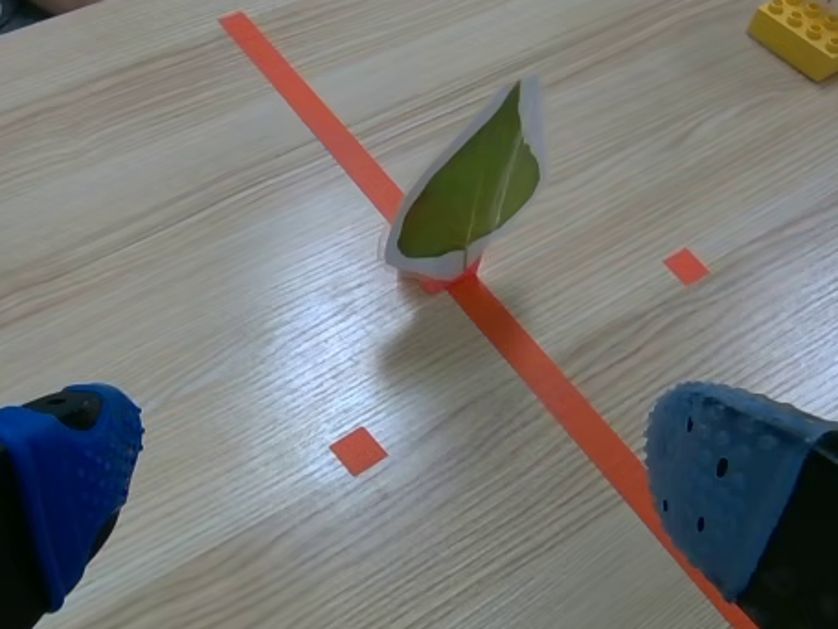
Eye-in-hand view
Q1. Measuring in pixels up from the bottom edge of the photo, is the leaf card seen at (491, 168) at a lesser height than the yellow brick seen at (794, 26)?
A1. Yes.

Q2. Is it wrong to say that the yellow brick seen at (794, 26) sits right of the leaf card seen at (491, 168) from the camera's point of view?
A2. No.

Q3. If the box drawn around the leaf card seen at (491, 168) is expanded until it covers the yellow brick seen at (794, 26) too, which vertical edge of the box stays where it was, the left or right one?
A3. Left.

